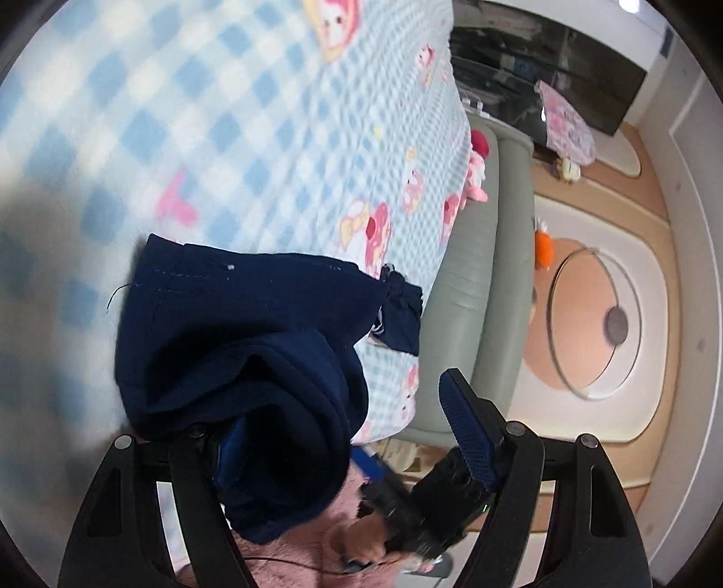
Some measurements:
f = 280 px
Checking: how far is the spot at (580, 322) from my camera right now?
41.0 in
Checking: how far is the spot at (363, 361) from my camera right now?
18.8 in
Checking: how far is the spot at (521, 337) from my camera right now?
39.4 in
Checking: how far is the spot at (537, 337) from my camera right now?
42.2 in
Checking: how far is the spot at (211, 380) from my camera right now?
3.3 in
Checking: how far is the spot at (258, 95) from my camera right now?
3.6 in
